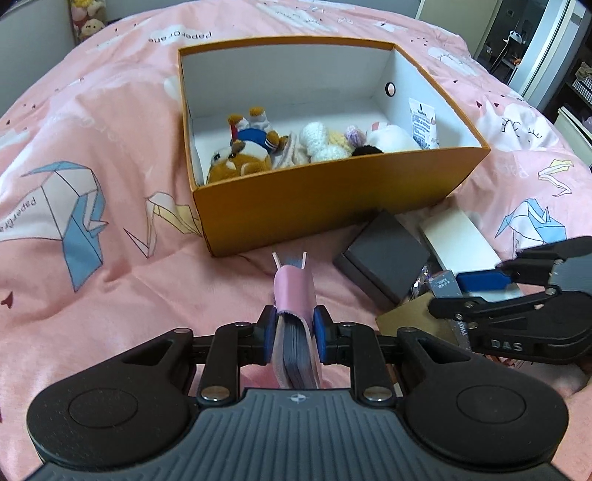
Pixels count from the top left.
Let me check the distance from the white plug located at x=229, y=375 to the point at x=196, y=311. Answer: I don't see the white plug anywhere in the frame.
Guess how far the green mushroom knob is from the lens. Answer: There isn't a green mushroom knob in this view.
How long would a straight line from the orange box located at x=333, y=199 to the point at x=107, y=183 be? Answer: The distance of the orange box located at x=333, y=199 from the point at x=107, y=183 is about 198 millimeters.
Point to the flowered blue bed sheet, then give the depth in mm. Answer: I don't see the flowered blue bed sheet anywhere in the frame.
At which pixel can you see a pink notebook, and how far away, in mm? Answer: x=293, y=295, 139 millimeters
